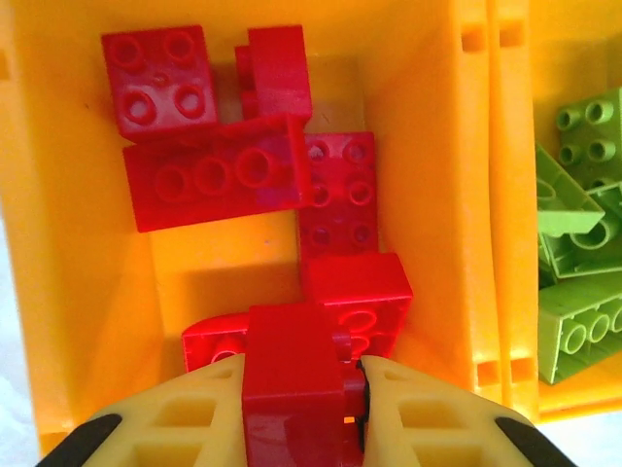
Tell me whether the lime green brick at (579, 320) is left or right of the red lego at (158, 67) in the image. right
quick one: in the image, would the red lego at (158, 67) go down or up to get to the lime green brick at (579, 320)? down
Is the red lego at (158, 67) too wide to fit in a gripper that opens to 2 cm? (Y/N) Y.
